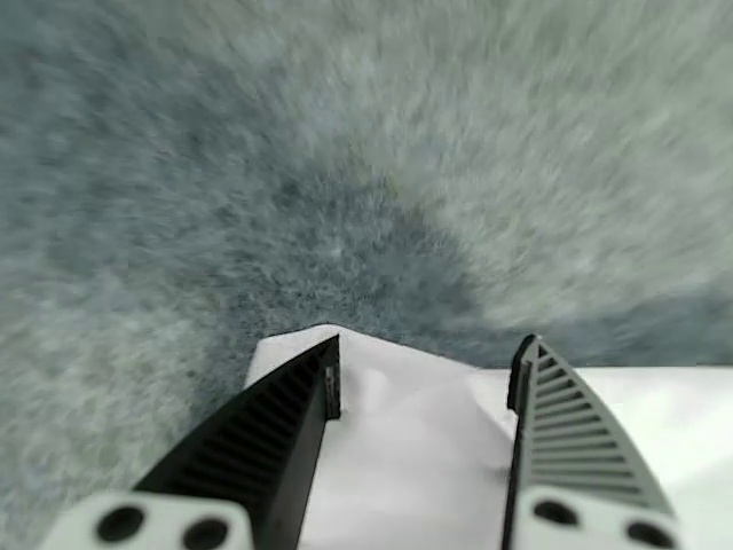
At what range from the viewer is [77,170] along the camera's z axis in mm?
122

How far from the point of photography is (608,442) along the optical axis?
88mm

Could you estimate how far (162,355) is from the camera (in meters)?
0.13

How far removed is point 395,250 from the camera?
0.13 meters

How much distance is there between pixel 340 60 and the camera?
117 mm

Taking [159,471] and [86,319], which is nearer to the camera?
[159,471]

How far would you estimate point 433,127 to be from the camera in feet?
0.40

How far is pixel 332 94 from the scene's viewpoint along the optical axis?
0.389 feet

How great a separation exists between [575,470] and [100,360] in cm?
11.3

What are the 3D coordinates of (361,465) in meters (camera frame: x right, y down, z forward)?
(0.001, 0.053, 0.141)

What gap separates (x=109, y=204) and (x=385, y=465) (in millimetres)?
97

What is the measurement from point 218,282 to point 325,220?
0.03 m

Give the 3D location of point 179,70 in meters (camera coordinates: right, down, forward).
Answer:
(-0.040, -0.045, 0.117)

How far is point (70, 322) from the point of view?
13.1 cm

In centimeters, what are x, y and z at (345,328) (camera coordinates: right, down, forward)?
(-0.3, 1.5, 13.4)

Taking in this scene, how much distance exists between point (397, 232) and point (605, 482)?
0.228 feet

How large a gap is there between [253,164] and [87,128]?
0.126ft

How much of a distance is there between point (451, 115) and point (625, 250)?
2.19 inches

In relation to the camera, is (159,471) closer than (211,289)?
Yes

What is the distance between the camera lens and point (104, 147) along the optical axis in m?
0.12

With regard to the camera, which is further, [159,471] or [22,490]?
[22,490]
